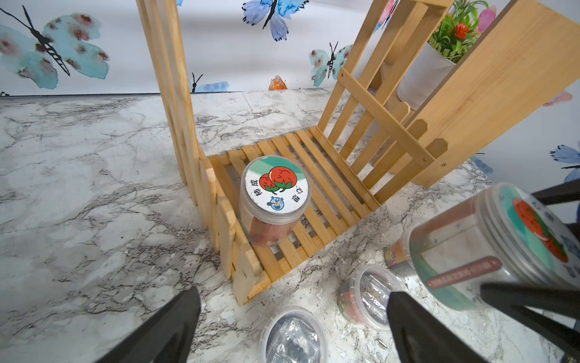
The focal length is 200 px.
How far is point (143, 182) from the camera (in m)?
0.300
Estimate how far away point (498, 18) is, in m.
0.258
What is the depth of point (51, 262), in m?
0.226
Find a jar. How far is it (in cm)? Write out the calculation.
Position in the image: (275, 187)
Edge pixels: (240, 198), (308, 204)
Size in pixels = √((308 - 240)² + (204 - 198)²) = 68 px
Actual size ≈ 7.6 cm
Distance = focal length × actual size / size in pixels = 200 × 7.6 / 68 = 22.4 cm
